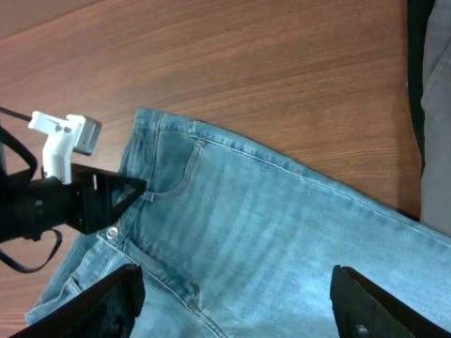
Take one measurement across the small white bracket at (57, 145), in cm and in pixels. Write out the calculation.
True size ≈ 7.1 cm
Edges: (48, 177), (68, 114)
Size in the image = √((68 - 48)² + (177 - 114)²) = 66 px
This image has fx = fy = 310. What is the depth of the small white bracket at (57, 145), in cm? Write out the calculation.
Depth = focal length × true size / size in the image = 310 × 7.1 / 66 = 33.3 cm
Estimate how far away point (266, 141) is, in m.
0.399
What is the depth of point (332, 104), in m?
0.384
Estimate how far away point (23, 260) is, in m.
0.476
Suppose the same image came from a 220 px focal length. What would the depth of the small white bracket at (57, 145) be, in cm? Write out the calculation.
Depth = focal length × true size / size in the image = 220 × 7.1 / 66 = 23.7 cm
